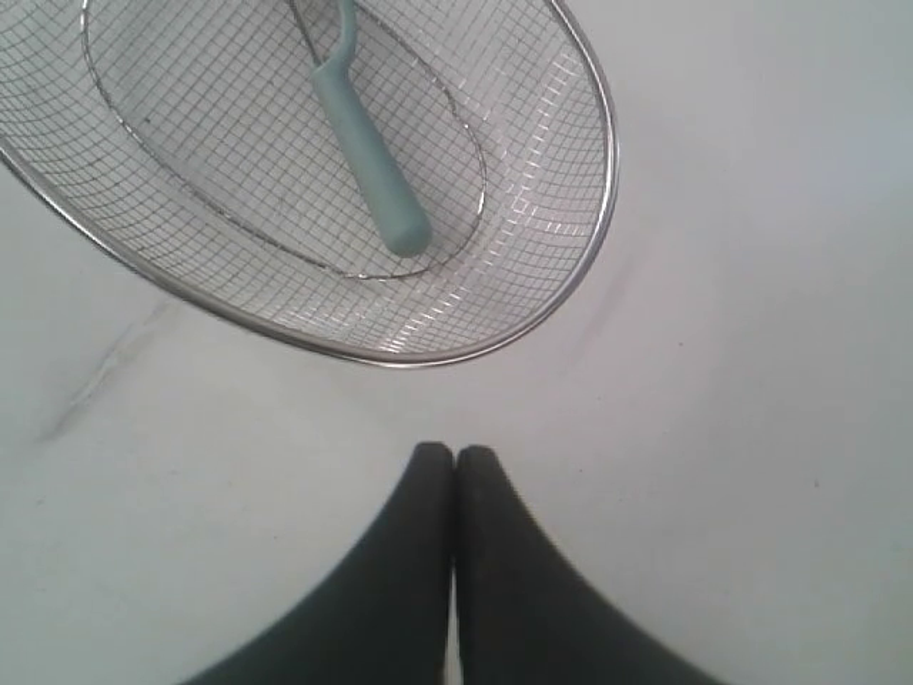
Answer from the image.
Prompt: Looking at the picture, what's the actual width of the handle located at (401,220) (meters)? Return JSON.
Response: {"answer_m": 0.020}

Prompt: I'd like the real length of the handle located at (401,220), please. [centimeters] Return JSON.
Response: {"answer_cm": 10.0}

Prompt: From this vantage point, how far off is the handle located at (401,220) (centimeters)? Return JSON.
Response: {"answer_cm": 32.7}

